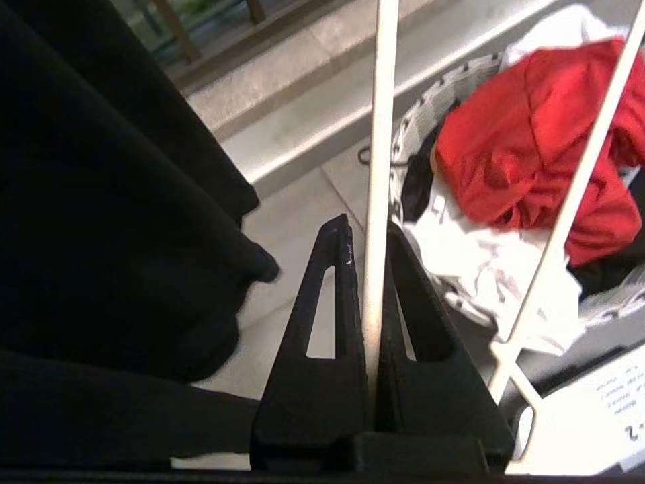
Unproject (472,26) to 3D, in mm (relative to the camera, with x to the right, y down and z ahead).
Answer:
(303, -435, 892)

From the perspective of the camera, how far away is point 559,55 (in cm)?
49.4

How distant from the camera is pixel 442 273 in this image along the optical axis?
0.513m

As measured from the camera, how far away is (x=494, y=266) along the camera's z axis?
1.613 ft

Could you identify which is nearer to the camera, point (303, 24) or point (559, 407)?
point (559, 407)

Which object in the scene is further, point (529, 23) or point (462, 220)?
point (529, 23)

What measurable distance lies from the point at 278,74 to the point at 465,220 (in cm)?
41.9

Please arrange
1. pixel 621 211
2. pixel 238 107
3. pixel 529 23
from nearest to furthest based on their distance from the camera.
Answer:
pixel 621 211 < pixel 238 107 < pixel 529 23

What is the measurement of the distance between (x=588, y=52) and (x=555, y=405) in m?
0.396

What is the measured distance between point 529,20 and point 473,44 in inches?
5.39

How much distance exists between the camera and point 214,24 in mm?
732

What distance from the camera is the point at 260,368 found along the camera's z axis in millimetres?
841

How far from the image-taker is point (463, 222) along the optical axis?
0.520m

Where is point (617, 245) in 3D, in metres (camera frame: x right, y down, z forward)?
(0.316, 0.003, 0.471)

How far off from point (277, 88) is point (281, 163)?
19.6 centimetres

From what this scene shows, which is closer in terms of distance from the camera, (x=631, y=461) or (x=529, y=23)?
(x=631, y=461)

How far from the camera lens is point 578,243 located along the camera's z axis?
47.4cm

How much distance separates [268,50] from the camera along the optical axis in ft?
2.499

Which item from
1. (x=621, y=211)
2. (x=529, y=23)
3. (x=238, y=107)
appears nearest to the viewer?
(x=621, y=211)

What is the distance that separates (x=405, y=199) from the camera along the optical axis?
58.9 cm

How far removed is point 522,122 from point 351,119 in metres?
0.498

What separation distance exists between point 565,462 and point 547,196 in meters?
0.295

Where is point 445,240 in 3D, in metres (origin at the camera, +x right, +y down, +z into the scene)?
(0.145, -0.002, 0.518)
